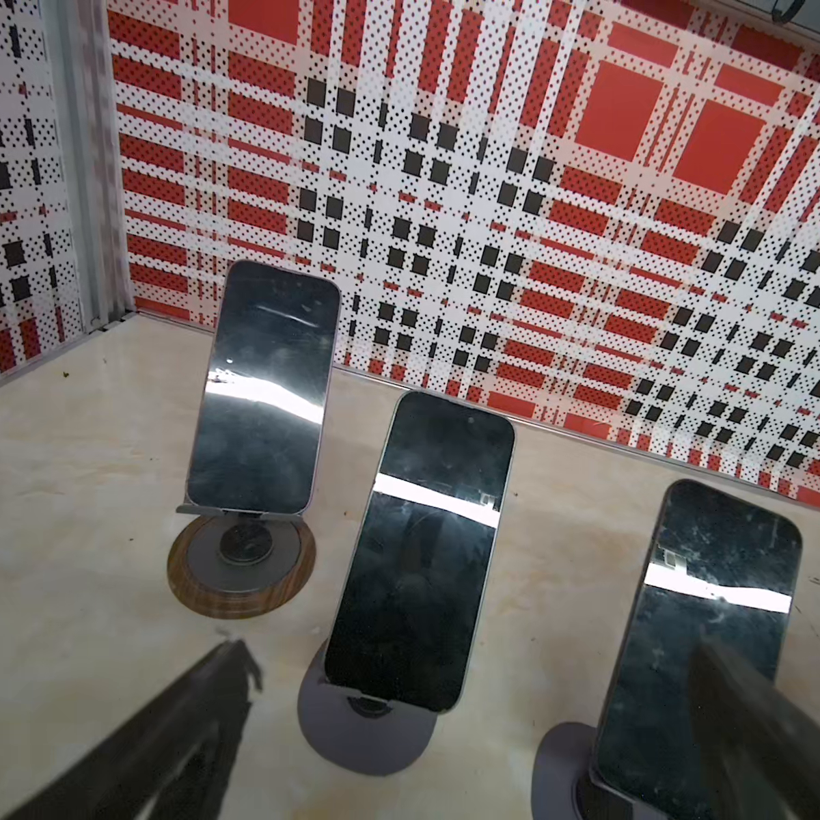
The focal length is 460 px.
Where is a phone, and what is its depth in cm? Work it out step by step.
Pixel: (415, 585)
Endpoints: (359, 533), (487, 570)
Apparent size = sqrt((487 - 359)^2 + (570 - 533)^2) = 133 px
Actual size: about 6.9 cm
Depth = focal length * actual size / apparent size = 460 * 6.9 / 133 = 23.9 cm
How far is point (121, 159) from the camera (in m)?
0.51
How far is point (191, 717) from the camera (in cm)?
7.6
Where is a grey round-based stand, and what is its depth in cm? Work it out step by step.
Pixel: (365, 732)
Endpoints: (301, 685), (416, 759)
Apparent size = sqrt((416 - 301)^2 + (759 - 685)^2) = 137 px
Actual size: about 7.7 cm
Depth = focal length * actual size / apparent size = 460 * 7.7 / 137 = 25.9 cm
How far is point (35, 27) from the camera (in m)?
0.42
